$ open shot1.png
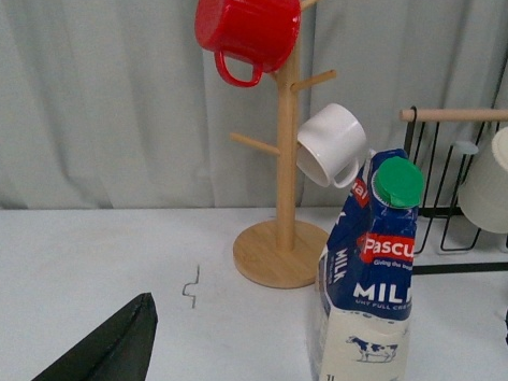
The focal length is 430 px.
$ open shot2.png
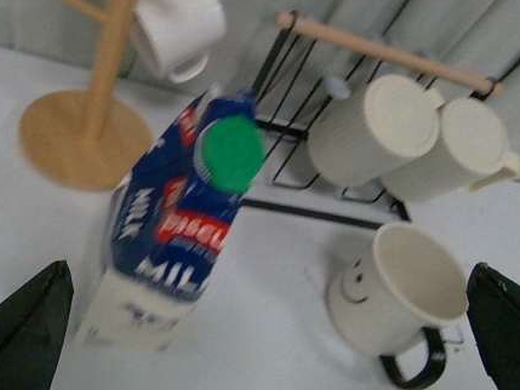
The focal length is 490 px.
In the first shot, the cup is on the right.
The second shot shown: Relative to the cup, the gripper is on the left.
